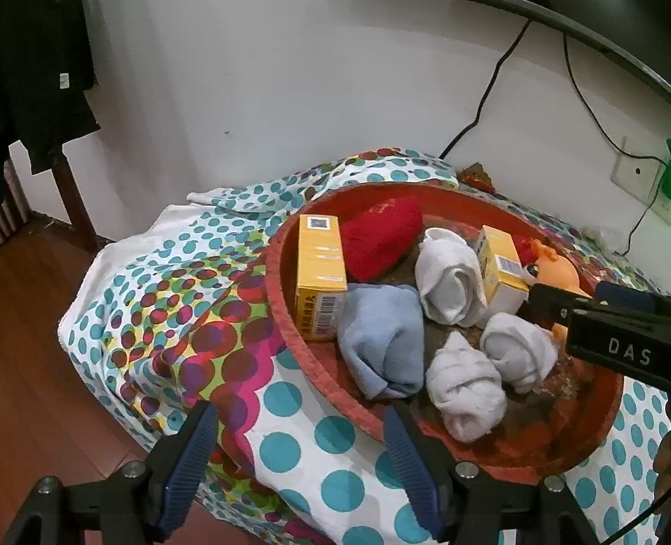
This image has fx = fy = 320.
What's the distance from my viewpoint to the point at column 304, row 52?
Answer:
Its depth is about 0.475 m.
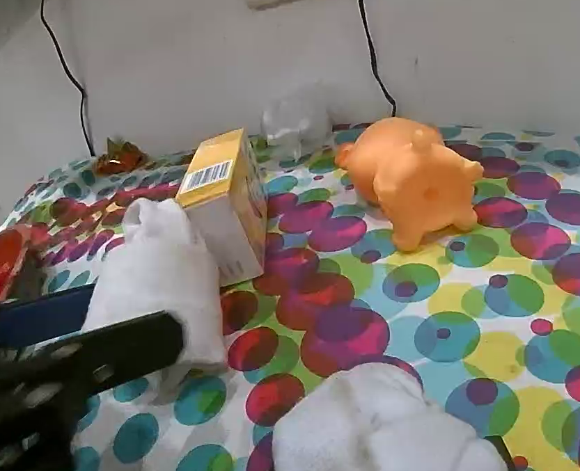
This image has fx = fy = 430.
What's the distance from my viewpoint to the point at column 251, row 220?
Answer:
Its depth is about 0.208 m.
